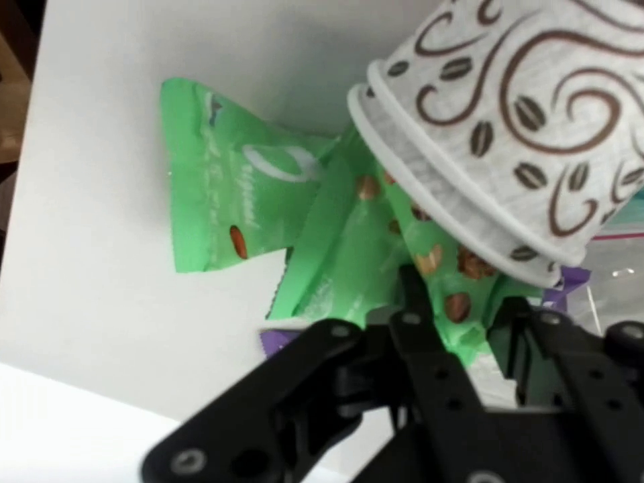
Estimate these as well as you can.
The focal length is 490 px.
d(the paper cup at pixel [548, 127], pixel [23, 210]): 24.9 centimeters
pixel [339, 453] observed depth: 36.5 centimeters
the paper cup at pixel [548, 127] depth (from camera): 10.2 centimeters
pixel [125, 361] depth: 32.3 centimeters
